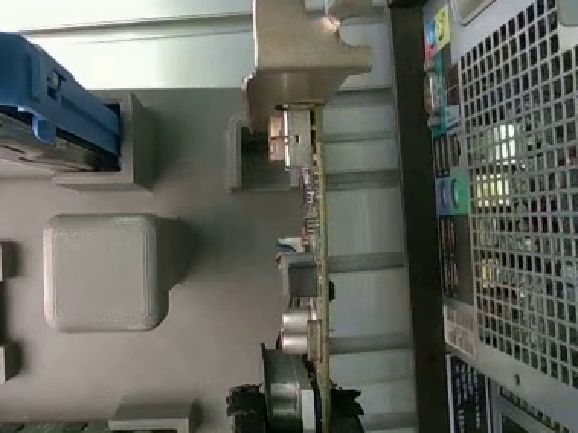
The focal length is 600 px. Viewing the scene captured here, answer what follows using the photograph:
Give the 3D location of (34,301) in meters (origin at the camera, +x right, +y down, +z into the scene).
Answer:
(-0.121, 0.040, 0.277)

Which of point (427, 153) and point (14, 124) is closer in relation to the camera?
point (14, 124)

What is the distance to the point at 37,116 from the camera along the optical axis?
149mm

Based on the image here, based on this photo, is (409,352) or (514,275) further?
(409,352)

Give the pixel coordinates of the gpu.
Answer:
[305,243]

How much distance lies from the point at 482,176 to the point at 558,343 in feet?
0.23

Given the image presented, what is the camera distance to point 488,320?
229 millimetres

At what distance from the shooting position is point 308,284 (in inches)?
5.99

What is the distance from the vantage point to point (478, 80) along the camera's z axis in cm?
22.4

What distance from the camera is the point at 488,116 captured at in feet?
0.72

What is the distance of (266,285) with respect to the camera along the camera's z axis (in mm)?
285

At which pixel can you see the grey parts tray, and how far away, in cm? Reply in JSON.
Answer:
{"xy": [215, 319], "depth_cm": 28.4}

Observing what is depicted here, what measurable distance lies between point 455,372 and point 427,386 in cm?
1.4

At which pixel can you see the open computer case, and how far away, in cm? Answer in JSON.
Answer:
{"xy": [536, 166], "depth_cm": 18.4}

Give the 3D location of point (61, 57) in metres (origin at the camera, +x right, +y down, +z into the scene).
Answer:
(-0.109, -0.077, 0.285)

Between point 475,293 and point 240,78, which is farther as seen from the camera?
point 240,78

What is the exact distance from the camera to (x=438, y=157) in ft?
0.90

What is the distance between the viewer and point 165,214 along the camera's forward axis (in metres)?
0.28

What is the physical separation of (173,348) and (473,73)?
0.583ft
